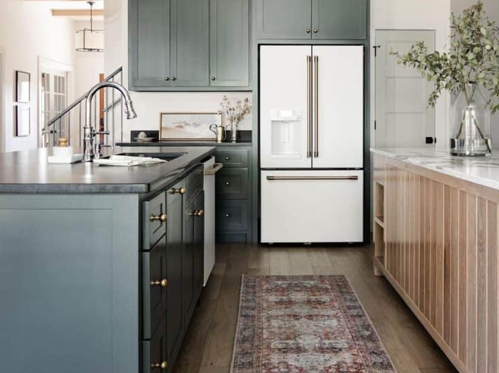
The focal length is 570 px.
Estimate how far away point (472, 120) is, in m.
3.051
